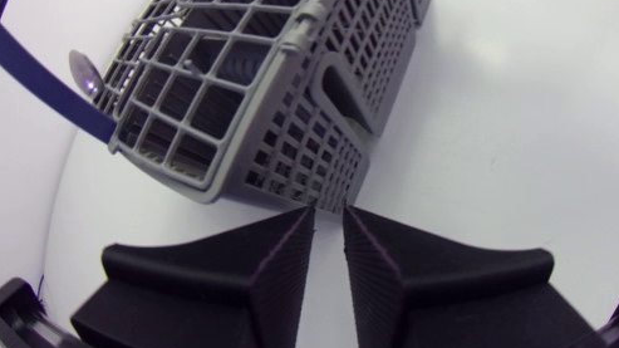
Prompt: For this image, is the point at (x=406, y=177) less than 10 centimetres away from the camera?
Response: No

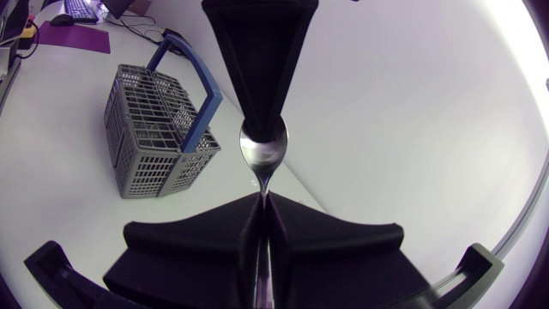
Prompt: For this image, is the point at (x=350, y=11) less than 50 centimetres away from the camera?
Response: No

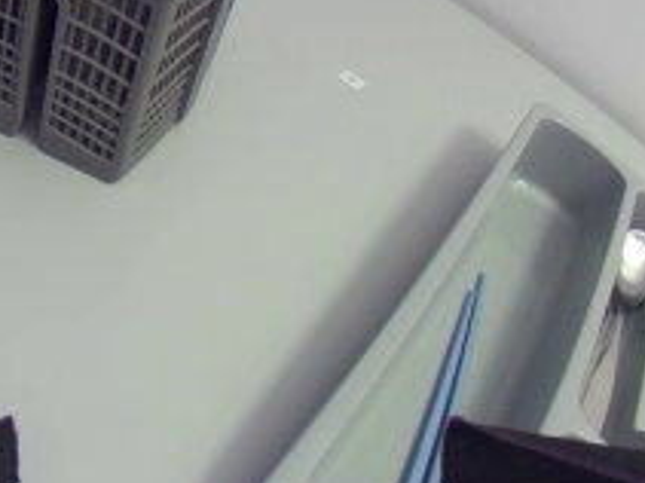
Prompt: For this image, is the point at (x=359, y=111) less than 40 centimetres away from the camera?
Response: No

